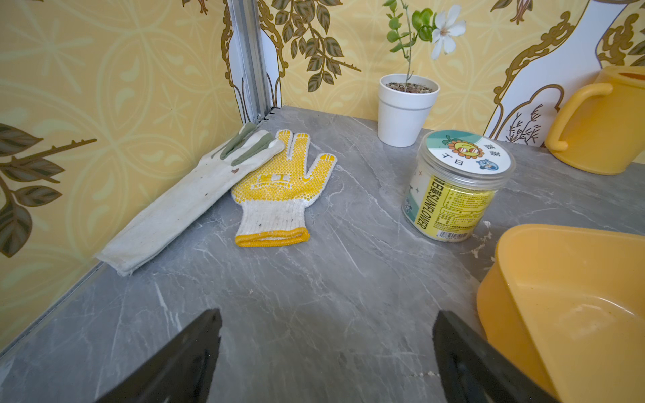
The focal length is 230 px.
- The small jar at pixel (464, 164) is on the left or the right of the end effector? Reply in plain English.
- Should be right.
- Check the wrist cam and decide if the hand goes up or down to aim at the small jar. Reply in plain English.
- Up, in the camera frame.
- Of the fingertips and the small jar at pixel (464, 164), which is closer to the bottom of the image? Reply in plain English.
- The fingertips are closer to the bottom edge than the small jar at pixel (464, 164).
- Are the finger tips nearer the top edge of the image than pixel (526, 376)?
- Yes.
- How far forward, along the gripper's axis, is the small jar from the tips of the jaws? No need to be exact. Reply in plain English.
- Something like 5 inches.
